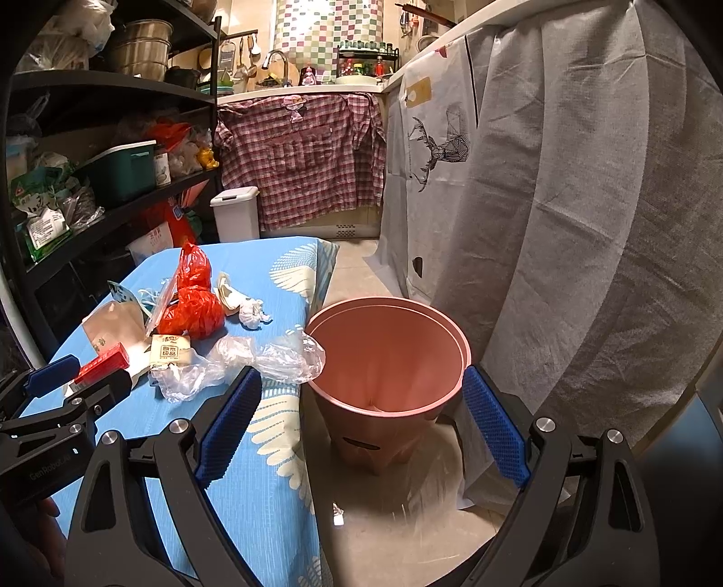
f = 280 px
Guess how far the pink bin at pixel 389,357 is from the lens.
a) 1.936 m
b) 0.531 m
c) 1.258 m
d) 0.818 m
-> b
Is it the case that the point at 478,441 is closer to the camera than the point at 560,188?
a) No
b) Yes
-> a
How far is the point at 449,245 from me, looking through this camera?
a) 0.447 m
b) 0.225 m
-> a
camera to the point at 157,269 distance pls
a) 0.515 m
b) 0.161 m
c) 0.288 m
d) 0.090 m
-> a
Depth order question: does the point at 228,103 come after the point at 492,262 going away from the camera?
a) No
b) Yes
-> b
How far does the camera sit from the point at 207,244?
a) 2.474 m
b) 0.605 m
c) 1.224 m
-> c
